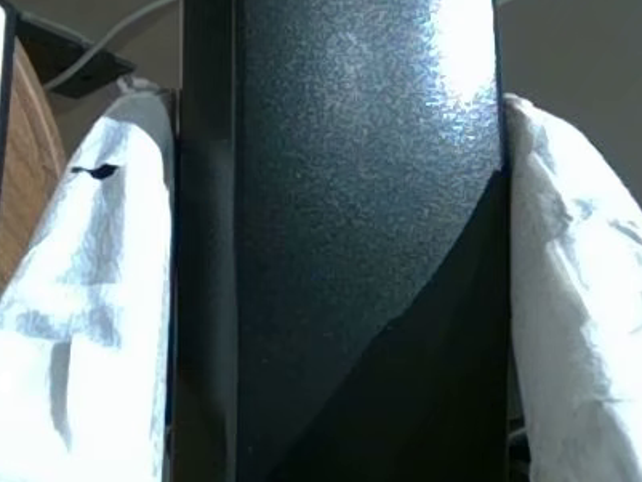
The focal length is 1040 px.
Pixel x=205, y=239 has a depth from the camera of 9.7 centimeters.
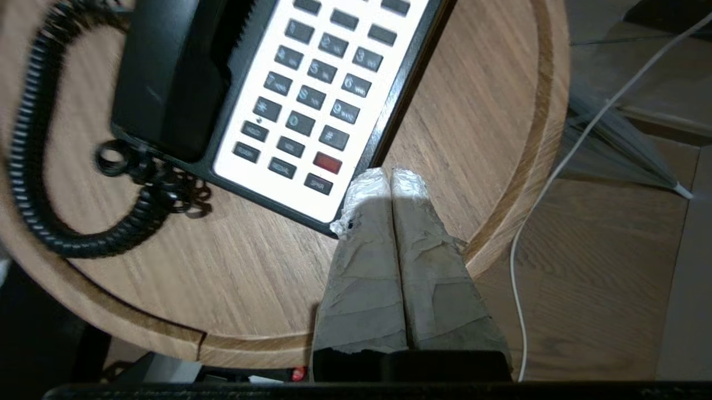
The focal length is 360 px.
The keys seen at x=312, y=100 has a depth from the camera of 19.6 centimeters.
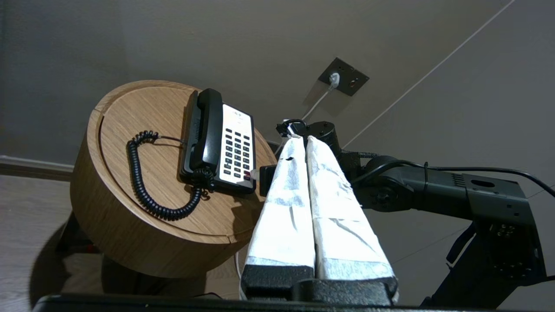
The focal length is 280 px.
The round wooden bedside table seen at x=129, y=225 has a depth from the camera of 41.9 centimeters.
